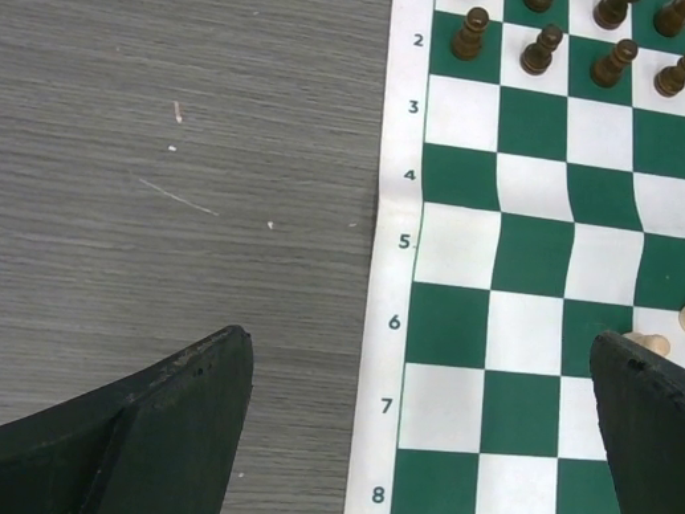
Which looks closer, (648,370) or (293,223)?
(648,370)

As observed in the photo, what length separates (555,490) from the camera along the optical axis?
241 millimetres

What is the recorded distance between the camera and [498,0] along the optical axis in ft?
0.975

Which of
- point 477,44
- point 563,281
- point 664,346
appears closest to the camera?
point 664,346

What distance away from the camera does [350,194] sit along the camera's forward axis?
0.269 m

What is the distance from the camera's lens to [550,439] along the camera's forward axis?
0.806 feet

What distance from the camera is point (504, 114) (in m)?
0.282

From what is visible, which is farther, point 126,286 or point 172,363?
point 126,286

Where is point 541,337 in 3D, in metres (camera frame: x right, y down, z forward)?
(0.093, 0.037, 0.256)

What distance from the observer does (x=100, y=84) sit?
10.87 inches

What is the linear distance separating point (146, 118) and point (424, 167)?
127 mm

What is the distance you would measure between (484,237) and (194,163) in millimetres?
135

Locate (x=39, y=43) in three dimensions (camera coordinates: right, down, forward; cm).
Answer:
(-13.3, -9.5, 27.9)

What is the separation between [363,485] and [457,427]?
1.86 inches

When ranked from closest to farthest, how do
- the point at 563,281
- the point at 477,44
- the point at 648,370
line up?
the point at 648,370 < the point at 563,281 < the point at 477,44

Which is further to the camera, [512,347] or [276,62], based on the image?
[276,62]

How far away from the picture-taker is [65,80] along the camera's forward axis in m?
0.276

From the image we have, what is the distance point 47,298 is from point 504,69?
0.235m

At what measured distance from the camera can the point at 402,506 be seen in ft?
0.780

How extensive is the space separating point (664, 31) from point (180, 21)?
0.828ft

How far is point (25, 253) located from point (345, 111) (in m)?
0.150

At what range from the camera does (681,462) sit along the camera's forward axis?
0.086m

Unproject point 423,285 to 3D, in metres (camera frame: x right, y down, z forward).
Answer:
(0.038, 0.013, 0.259)
